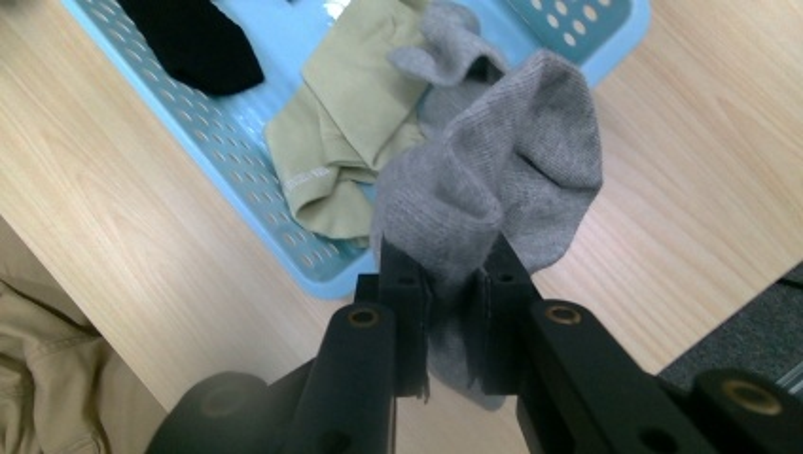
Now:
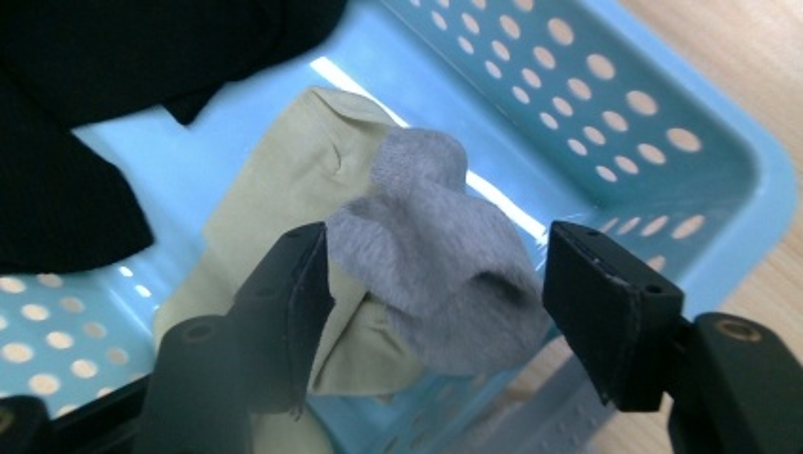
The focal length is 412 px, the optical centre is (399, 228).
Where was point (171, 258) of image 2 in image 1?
[274, 91]
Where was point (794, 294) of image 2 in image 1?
[686, 135]
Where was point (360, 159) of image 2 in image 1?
[409, 28]
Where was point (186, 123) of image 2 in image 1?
[290, 1]
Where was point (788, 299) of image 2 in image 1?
[682, 138]
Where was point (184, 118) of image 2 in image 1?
out of view
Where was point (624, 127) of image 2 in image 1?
out of view
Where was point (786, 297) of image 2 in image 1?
[681, 137]
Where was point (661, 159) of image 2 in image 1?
[594, 16]
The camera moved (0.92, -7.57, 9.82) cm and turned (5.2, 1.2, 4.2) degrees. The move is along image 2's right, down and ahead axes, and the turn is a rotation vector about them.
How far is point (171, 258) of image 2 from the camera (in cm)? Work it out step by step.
Same point in image 1: (274, 91)
Lens distortion: small
Corrected for the turn = (274, 91) rotated by (-5.2, -1.2, -4.2) degrees = (260, 140)
Parallax in y = 140 - 258 = -118 px
Pixels from centre = 140 - 228 = -88 px
Depth = (focal length * move down - pixels from centre * move ahead) / parallax = (412 * (-7.57) - (-88) * 9.82) / (-118) = (-3118.84 - (-864.16)) / (-118) = -2254.68 / (-118) = 19.1 cm
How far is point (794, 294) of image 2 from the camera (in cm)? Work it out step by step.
Same point in image 1: (686, 135)
Lens distortion: small
Corrected for the turn = (686, 135) rotated by (-5.2, -1.2, -4.2) degrees = (662, 155)
Parallax in y = 155 - 294 = -139 px
Pixels from centre = 155 - 228 = -73 px
Depth = (focal length * move down - pixels from centre * move ahead) / parallax = (412 * (-7.57) - (-73) * 9.82) / (-139) = (-3118.84 - (-716.86)) / (-139) = -2401.98 / (-139) = 17.3 cm
